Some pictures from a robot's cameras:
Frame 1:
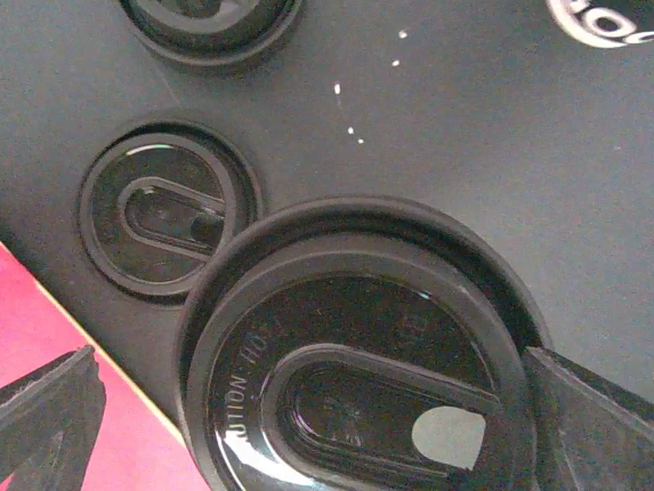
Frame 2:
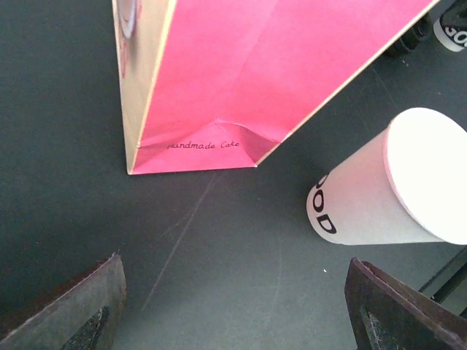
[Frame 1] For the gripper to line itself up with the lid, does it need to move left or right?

left

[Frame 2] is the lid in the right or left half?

right

